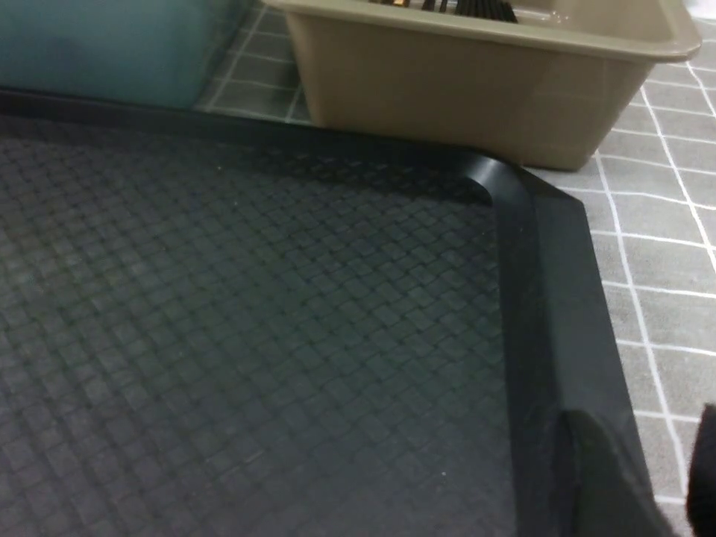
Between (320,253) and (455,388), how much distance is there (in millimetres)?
95

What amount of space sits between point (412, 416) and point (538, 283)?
0.253 ft

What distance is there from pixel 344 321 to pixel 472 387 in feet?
0.199

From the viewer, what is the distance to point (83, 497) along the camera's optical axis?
0.219 metres

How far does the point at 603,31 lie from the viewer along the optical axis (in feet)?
1.520

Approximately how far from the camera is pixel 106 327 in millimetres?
276

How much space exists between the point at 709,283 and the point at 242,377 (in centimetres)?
23.4

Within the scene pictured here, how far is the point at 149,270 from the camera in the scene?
302 millimetres

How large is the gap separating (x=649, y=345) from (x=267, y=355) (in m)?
0.169

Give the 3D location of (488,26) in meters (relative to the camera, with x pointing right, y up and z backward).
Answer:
(0.062, 0.114, -0.319)

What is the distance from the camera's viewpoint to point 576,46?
0.312 metres

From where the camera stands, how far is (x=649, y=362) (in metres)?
0.289

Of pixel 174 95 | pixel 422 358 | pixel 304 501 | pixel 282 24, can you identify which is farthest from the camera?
pixel 282 24

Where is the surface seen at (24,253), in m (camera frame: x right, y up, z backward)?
(-0.144, 0.006, -0.306)

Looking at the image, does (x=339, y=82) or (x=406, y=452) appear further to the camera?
(x=339, y=82)

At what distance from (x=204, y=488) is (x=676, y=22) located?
321 millimetres

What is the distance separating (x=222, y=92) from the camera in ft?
1.417

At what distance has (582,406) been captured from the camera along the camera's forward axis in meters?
0.226

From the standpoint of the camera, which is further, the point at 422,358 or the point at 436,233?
the point at 436,233

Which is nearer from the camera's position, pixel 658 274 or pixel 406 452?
pixel 406 452

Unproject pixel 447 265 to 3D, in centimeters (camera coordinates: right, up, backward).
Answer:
(4.2, 0.2, -31.9)

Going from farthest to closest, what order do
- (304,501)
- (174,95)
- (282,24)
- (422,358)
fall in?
(282,24), (174,95), (422,358), (304,501)

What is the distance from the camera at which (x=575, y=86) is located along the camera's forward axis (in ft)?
1.121
